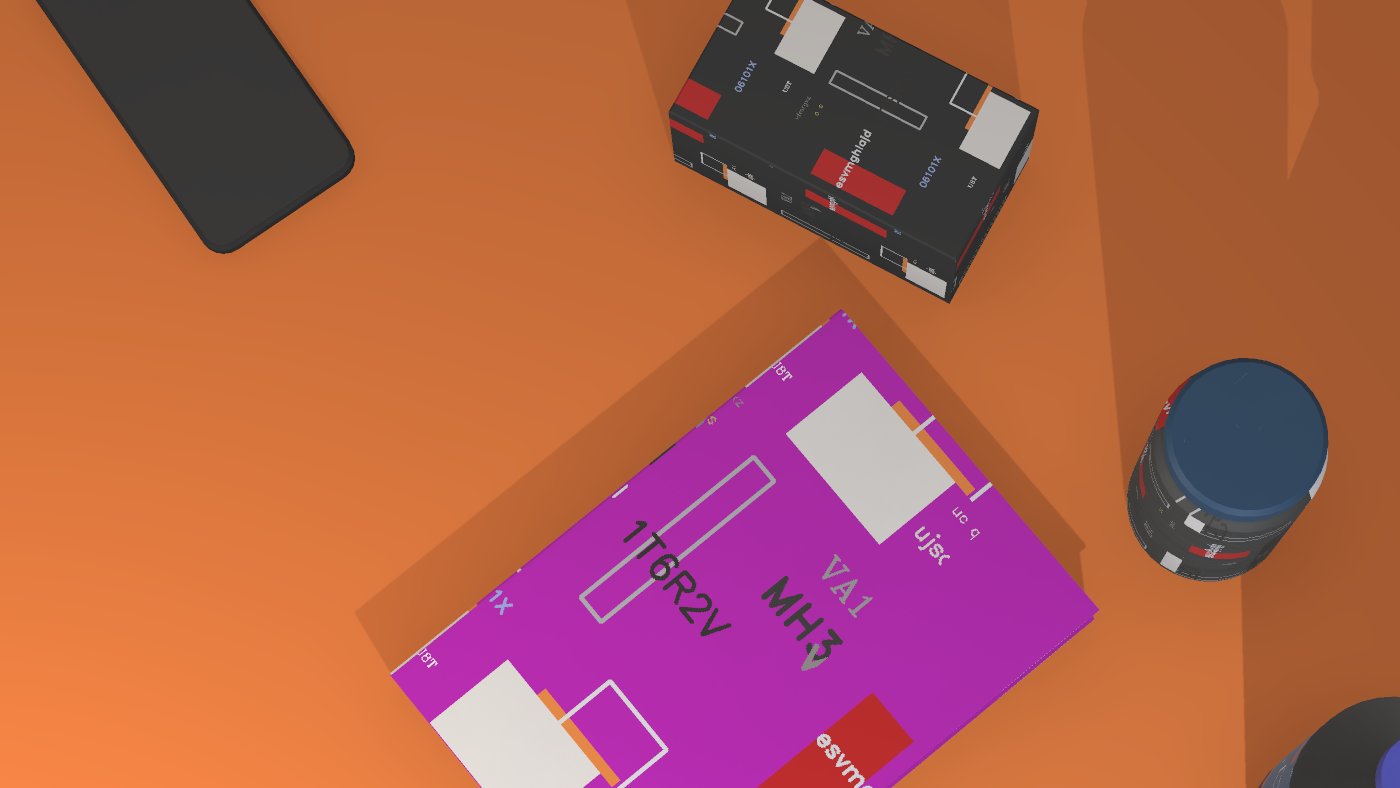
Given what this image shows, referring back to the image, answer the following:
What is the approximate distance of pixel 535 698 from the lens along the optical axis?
138.5cm

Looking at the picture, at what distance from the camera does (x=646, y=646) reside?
1388 millimetres

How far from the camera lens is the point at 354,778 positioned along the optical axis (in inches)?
55.33

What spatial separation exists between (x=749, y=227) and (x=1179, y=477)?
0.797 ft

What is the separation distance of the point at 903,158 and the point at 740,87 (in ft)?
0.23

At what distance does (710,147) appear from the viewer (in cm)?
140.3

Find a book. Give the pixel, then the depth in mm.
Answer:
(759, 603), 1391 mm

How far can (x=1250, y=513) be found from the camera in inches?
50.38

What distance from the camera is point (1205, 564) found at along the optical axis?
53.94 inches

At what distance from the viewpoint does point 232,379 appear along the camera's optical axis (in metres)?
1.44

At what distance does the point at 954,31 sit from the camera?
1.46 m

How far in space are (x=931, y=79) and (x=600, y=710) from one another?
0.27 meters

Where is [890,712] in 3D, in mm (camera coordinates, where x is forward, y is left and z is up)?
(1380, -73, -122)

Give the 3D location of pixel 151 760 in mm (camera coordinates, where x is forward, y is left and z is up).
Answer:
(1409, 215, -143)

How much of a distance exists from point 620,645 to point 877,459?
12.3 cm
